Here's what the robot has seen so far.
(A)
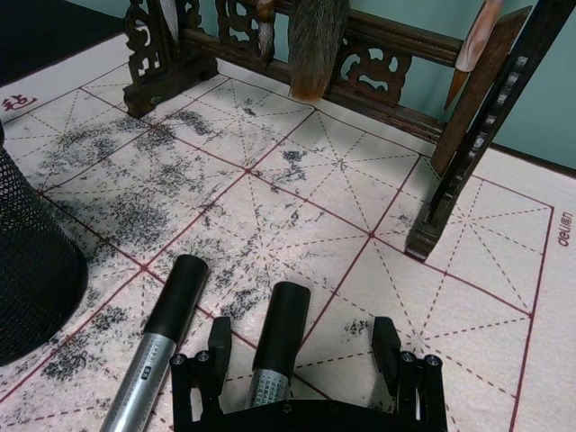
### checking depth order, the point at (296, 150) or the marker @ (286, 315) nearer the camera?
the marker @ (286, 315)

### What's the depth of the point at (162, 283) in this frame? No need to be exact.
20 centimeters

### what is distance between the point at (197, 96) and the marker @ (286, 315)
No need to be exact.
23 centimeters

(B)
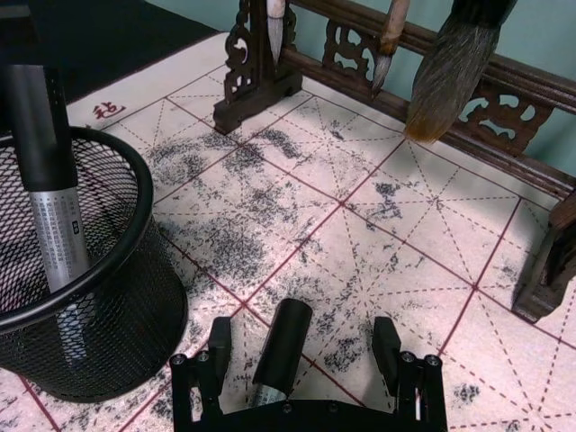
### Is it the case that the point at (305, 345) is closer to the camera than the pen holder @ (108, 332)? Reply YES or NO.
NO

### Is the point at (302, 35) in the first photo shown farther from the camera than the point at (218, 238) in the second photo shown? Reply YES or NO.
NO

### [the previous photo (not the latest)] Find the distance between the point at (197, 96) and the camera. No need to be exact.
32 centimeters

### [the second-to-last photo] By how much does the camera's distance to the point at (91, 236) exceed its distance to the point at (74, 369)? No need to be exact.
5 centimeters

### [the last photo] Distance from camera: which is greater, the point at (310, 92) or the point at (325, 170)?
the point at (310, 92)

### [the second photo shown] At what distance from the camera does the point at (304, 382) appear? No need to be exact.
18 centimeters

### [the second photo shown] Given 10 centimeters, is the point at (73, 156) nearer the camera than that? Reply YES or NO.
NO

